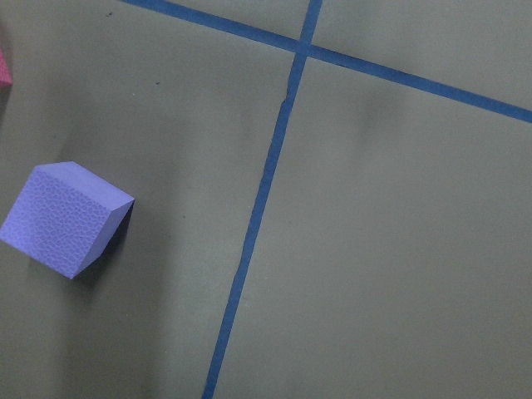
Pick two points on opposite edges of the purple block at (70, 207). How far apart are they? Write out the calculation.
Real size ≈ 8.1 cm
Edge pixels: (40, 262), (91, 172)
Size in pixels = √((91 − 40)² + (262 − 172)²) = 103 px
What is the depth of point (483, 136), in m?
0.336
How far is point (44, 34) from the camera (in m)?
0.306
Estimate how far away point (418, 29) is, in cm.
32.0
